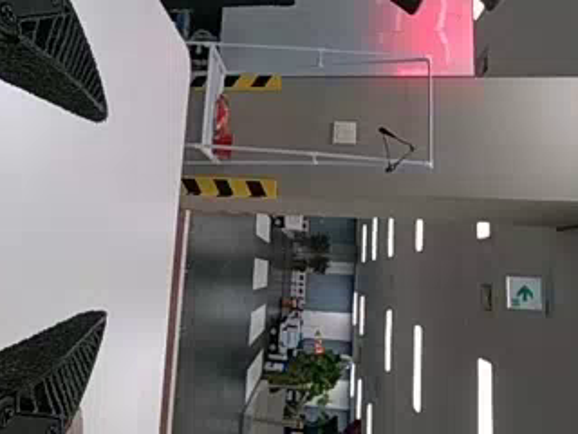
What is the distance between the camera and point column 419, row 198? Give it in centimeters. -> Somewhere near 217.1 cm.
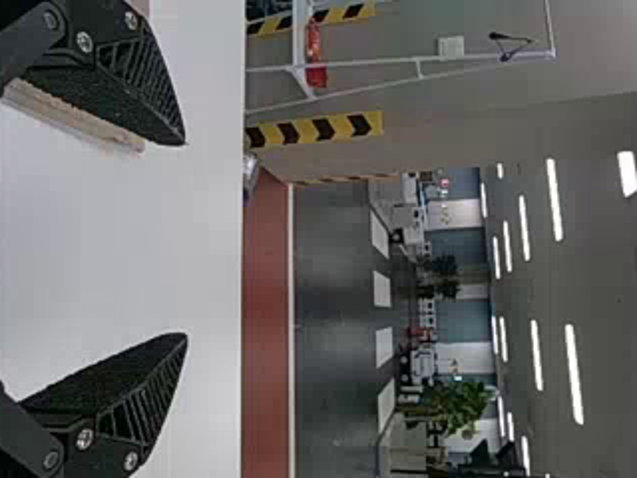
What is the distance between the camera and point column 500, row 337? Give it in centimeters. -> Somewhere near 882.4 cm.
